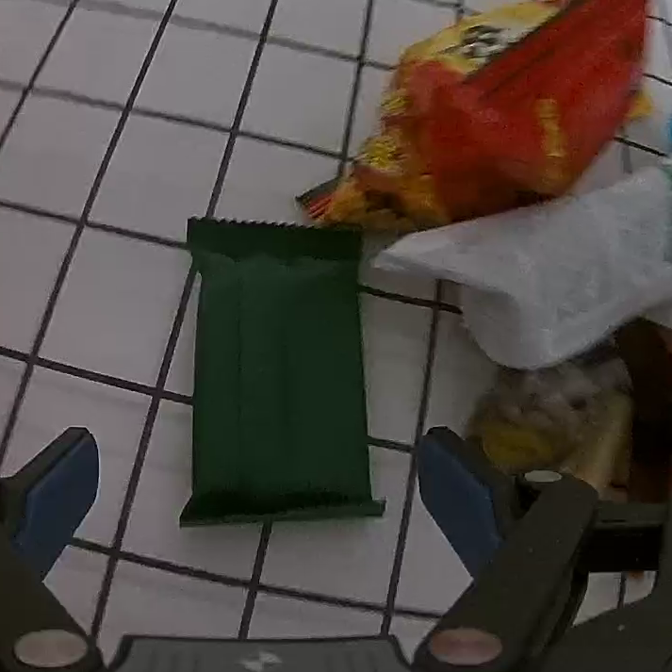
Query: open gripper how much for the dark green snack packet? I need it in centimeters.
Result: around 4.7 centimetres
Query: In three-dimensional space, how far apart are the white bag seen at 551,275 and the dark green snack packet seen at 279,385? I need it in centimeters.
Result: around 7.9 centimetres
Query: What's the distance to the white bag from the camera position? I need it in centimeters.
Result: around 16.9 centimetres
